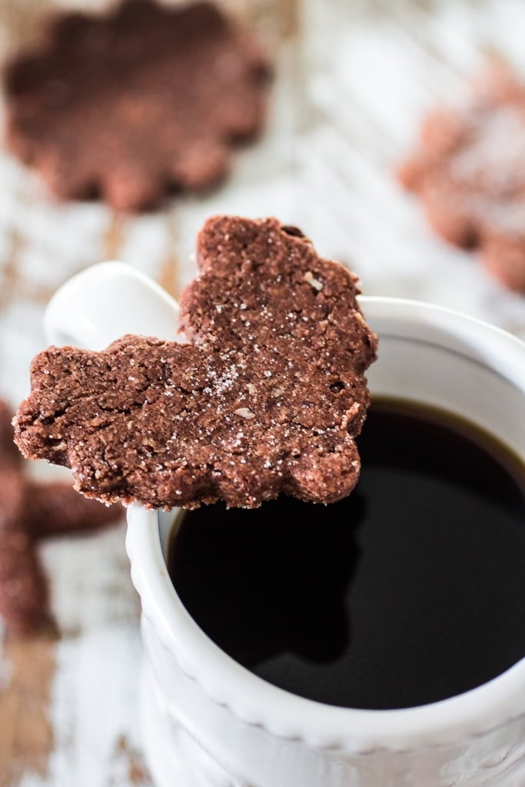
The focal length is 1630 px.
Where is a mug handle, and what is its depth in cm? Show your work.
Position in the image: (110, 308)
Endpoints: (44, 315), (176, 303)
Size in the image = √((176 - 44)² + (315 - 303)²) = 133 px
Real size ≈ 2.6 cm
Depth = focal length · real size / size in the image = 1630 · 2.6 / 133 = 31.9 cm
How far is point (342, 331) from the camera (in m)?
0.296
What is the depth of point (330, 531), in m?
0.330
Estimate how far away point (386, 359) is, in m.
0.337
